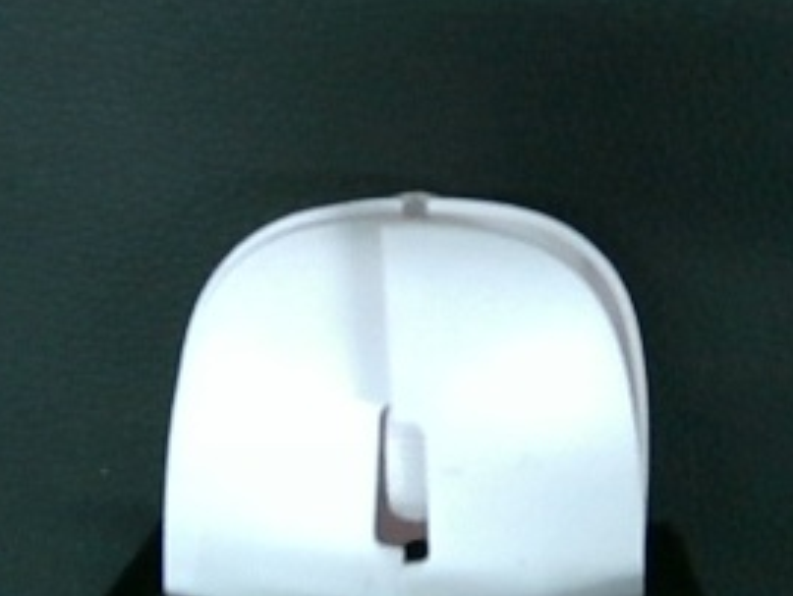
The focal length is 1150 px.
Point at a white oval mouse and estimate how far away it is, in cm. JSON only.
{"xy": [408, 470], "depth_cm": 12.9}
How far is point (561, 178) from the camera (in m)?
0.149
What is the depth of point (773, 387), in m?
0.153
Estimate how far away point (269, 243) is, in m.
0.130
